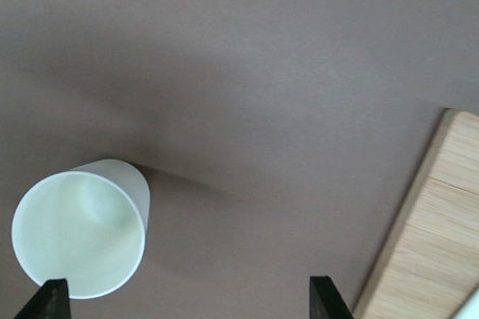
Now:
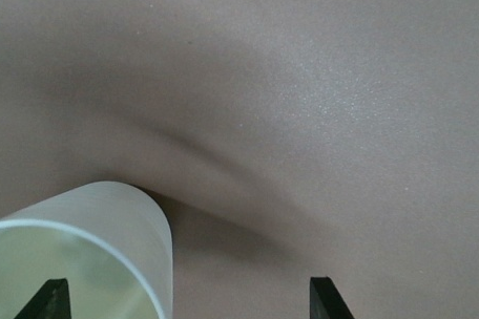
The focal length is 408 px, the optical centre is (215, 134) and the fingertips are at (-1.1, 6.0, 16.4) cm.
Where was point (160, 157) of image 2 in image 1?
[140, 141]
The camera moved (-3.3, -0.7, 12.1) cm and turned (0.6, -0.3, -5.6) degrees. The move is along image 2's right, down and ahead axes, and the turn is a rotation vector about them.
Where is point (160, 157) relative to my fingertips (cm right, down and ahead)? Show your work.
In image 1: (140, 141)
Lens distortion: small, but the parallax is too slight for a reliable depth
Depth by eye ~ 18.2 cm
Right of the camera = (x - centre x) * depth / focal length = (160 - 215) * 18.2 / 408 = -2.5 cm
Down from the camera = (y - centre y) * depth / focal length = (157 - 134) * 18.2 / 408 = 1.0 cm
Offset = (right, down, depth) - fingertips = (-2.5, 1.0, 18.2) - (-1.1, 6.0, 16.4) = (-1.4, -5.0, 1.8) cm
Between the fingers? no
